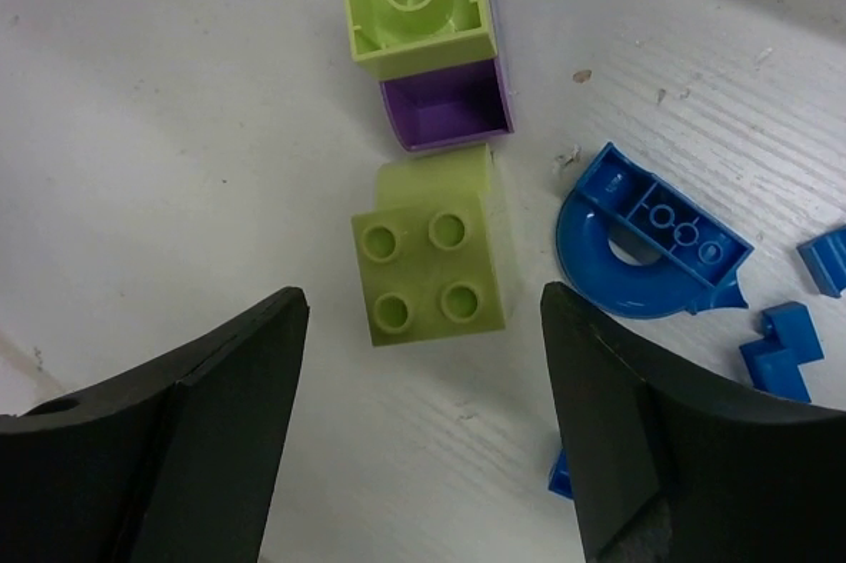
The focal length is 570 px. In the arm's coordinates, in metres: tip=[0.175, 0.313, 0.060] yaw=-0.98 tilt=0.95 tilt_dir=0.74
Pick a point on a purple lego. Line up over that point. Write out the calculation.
Purple lego: at (448, 106)
Spot straight below the gripper: (423, 296)
Gap right in the image ≈ 0.003 m
Gap up in the image ≈ 0.056 m
Image right, in the arm's axes = (cos(yaw), sin(yaw)) = (cos(-0.98), sin(-0.98)) = (0.557, -0.830)
Image up, in the arm's axes = (-sin(yaw), cos(yaw)) = (0.830, 0.557)
Move = gap right * image right + gap up * image up = 0.003 * (0.557, -0.830) + 0.056 * (0.830, 0.557) = (0.048, 0.029) m
Goal = tip + move = (0.175, 0.313) + (0.048, 0.029) = (0.223, 0.342) m
Length of the move = sqrt(0.048^2 + 0.029^2) = 0.056 m
Lined up to begin with (within 0.02 m)? 0.056 >= 0.02, so no
